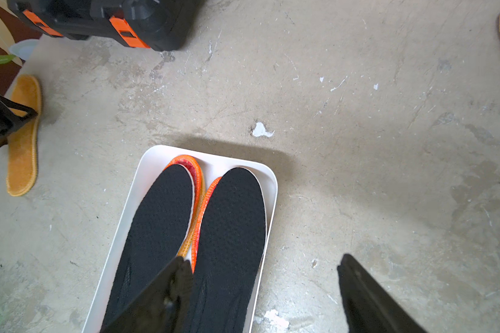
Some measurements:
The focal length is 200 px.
Please estimate the fingertips' distance from the black insole located at column 233, row 231.
0.139 m

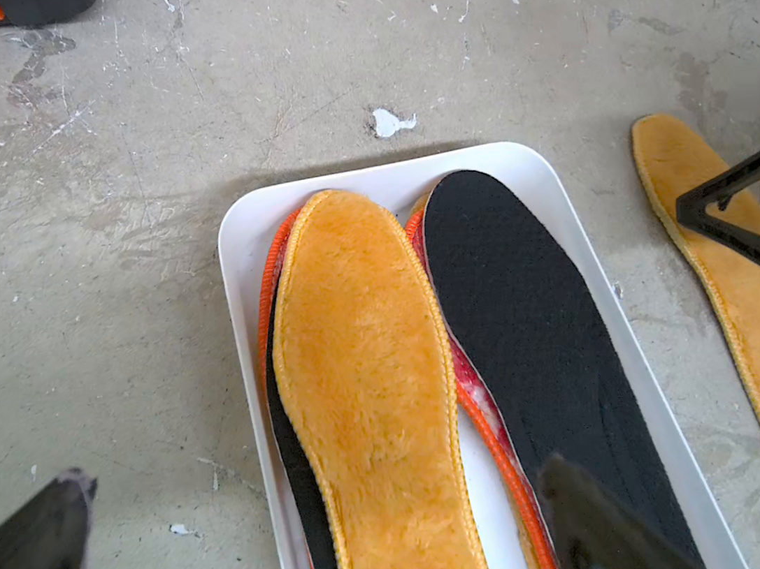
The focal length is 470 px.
Please estimate the fingertips' distance from the fuzzy orange insole located at column 362, row 362.
0.116 m

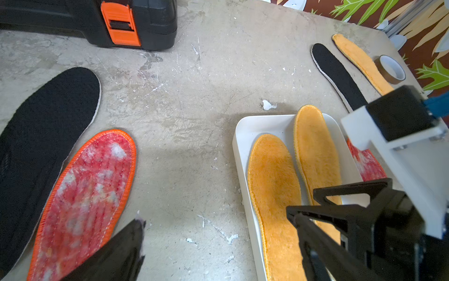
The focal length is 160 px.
Please estimate the fingertips' distance from the fuzzy orange-yellow insole located at column 273, row 183.
0.147 m

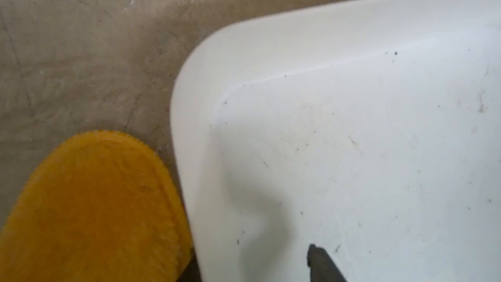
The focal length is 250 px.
Please estimate the fingertips' distance from the fuzzy orange-yellow insole located at column 88, row 258.
0.066 m

